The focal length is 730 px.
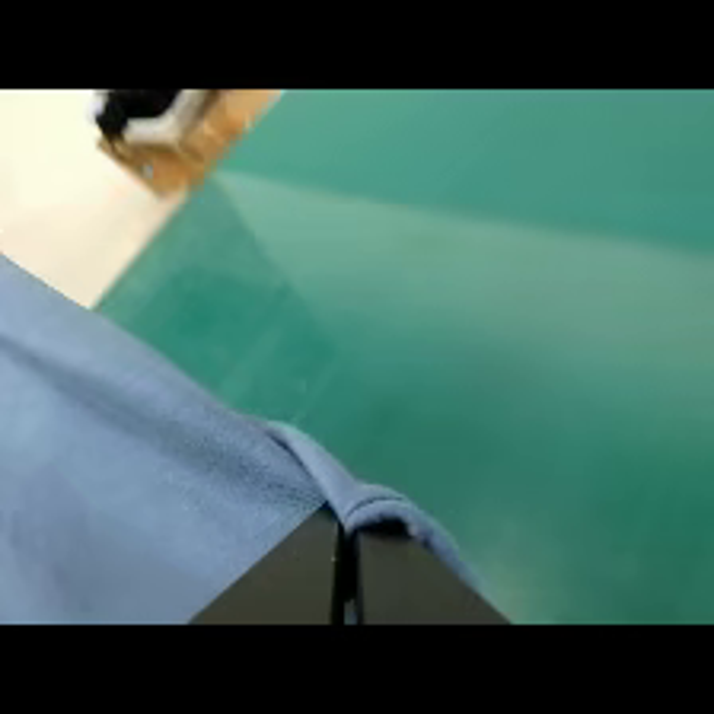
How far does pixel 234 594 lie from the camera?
4.66 inches

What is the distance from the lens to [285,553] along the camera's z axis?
0.14 metres

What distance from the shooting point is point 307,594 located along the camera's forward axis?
120 mm

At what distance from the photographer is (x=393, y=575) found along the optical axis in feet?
0.41

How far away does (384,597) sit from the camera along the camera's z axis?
120 mm

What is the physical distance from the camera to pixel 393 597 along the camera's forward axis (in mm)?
117

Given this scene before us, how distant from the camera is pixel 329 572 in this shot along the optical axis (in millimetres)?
131
